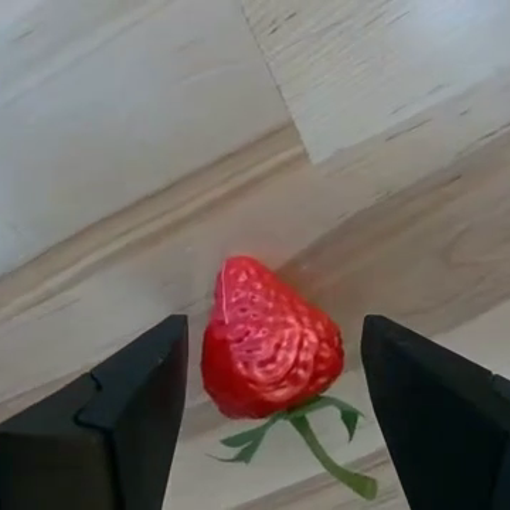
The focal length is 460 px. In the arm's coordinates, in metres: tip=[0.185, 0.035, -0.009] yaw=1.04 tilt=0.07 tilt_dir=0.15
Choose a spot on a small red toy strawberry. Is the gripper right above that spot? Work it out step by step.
Small red toy strawberry: at (271, 340)
Going straight down, the gripper lands at: (285, 339)
Offset right in the image ≈ -0.004 m
Offset up in the image ≈ 0.009 m
Image right, in the arm's axes = (cos(yaw), sin(yaw)) = (cos(1.04), sin(1.04)) = (0.506, 0.862)
Image up, in the arm's axes = (-sin(yaw), cos(yaw)) = (-0.862, 0.506)
Move = offset right × image right + offset up × image up = -0.004 × (0.506, 0.862) + 0.009 × (-0.862, 0.506) = (-0.010, 0.001) m
Target = tip + move = (0.185, 0.035) + (-0.010, 0.001) = (0.175, 0.036) m
Distance to move = √((-0.010)² + 0.001²) = 0.010 m
Lined up (within 0.02 m)? 0.010 < 0.02, so yes
